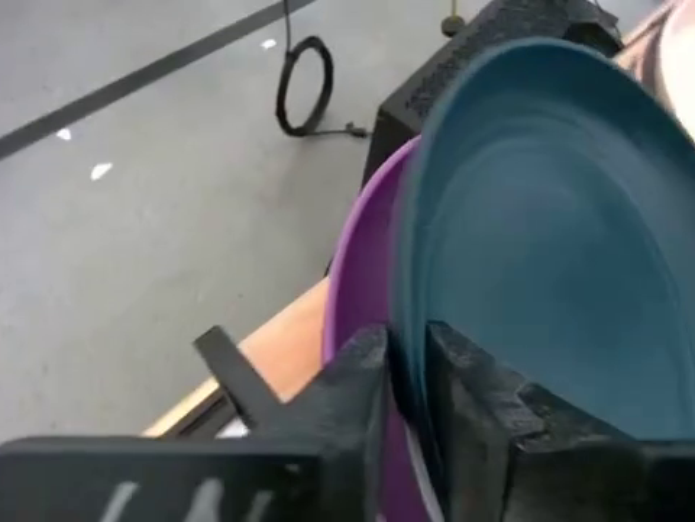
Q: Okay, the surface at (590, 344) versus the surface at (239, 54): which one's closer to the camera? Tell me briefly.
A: Closer: the surface at (590, 344)
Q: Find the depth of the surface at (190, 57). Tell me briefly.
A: 154 cm or so.
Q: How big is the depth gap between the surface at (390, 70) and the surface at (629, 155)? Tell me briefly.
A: 139 cm behind.
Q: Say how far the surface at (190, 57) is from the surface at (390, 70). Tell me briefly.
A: I'd say 65 cm.
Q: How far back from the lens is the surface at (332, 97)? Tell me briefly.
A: 150 cm, roughly.
